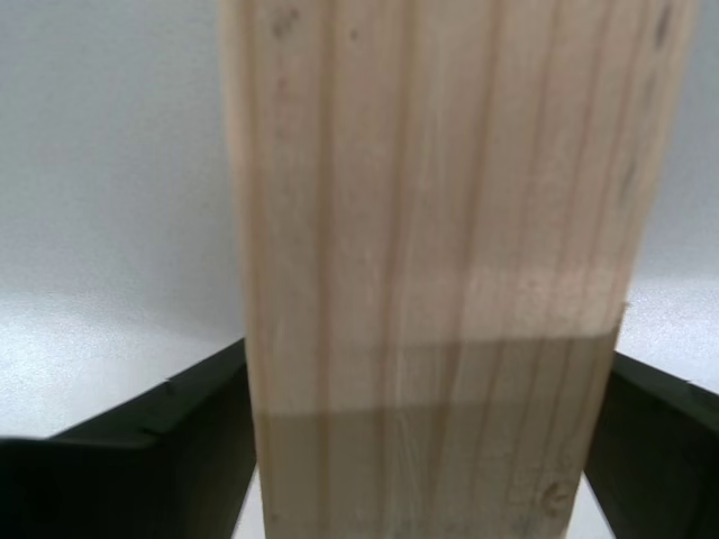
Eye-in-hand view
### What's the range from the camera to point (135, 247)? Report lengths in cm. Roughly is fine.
11 centimetres

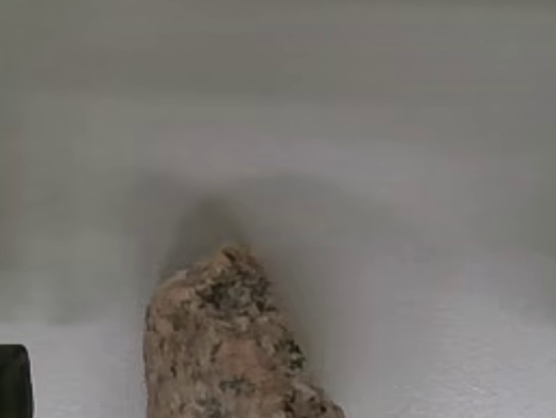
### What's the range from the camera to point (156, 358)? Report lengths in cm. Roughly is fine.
11 centimetres

